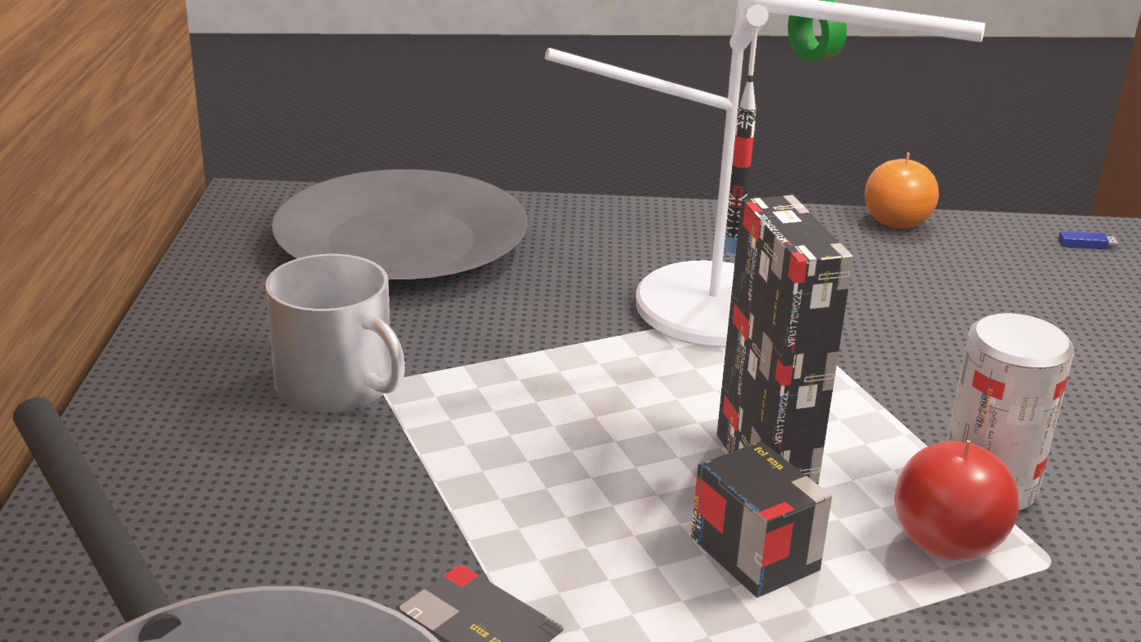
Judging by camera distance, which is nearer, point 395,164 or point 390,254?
point 390,254

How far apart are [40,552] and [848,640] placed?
499mm

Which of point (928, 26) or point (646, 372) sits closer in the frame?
point (928, 26)

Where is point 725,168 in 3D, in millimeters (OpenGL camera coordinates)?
(123, 121, -1082)

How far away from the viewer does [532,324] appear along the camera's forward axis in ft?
3.669

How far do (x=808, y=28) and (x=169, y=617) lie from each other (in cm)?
72.6

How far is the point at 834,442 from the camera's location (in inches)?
38.73

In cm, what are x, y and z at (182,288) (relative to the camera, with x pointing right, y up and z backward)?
(-32.7, 2.7, -115.1)

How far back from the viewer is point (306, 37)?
4139 millimetres

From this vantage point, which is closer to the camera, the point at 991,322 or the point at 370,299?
the point at 991,322

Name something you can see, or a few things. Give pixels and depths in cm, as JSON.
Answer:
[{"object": "card", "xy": [477, 612], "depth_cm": 81.5}, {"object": "can", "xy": [1012, 393], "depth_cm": 86.7}]

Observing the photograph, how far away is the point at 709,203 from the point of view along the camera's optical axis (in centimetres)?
133.6

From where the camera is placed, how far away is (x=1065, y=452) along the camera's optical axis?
98.4cm

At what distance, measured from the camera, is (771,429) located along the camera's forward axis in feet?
2.907

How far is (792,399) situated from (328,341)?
33.0 centimetres

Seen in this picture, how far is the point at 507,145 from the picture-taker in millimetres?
3454

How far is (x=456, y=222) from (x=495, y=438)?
13.70 inches

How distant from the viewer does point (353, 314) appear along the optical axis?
0.964 meters
